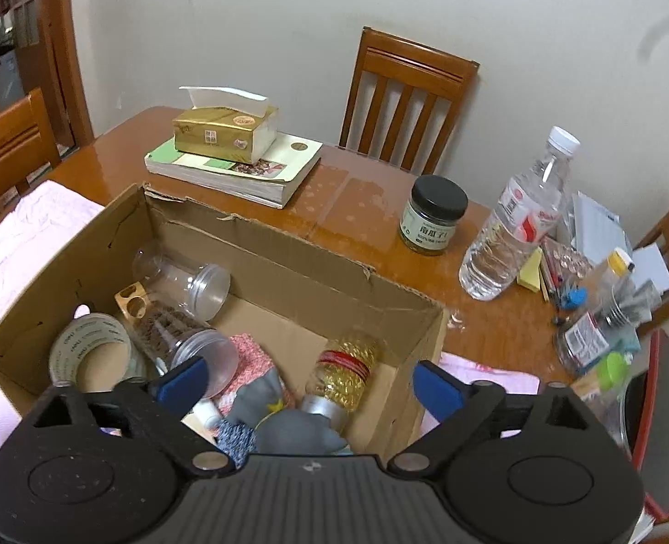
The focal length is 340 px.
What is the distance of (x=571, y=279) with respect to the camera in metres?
0.437

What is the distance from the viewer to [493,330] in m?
0.369

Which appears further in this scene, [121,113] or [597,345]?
[121,113]

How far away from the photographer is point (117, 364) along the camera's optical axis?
26.4 centimetres

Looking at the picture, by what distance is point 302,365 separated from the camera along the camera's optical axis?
0.302 m

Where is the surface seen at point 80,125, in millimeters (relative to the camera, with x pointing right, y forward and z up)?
(-1549, 1536, 934)

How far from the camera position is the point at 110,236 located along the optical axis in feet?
0.863

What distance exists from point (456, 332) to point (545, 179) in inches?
7.46

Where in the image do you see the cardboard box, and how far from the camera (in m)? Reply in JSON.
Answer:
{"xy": [278, 262], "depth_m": 0.284}

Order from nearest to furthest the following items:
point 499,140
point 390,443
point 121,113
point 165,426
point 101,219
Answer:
point 165,426 < point 390,443 < point 101,219 < point 499,140 < point 121,113

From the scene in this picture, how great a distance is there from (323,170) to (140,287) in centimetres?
33.8

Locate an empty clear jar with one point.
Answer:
(187, 281)

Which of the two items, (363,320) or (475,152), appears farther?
(475,152)

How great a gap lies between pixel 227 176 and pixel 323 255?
0.249 m

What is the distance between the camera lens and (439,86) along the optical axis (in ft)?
3.024

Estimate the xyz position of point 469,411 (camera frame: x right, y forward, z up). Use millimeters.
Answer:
(35, 78, -35)

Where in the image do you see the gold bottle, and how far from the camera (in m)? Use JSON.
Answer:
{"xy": [345, 372], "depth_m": 0.260}

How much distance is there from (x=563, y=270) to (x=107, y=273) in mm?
609

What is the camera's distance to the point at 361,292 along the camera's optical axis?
267mm

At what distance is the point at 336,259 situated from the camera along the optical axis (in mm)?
252
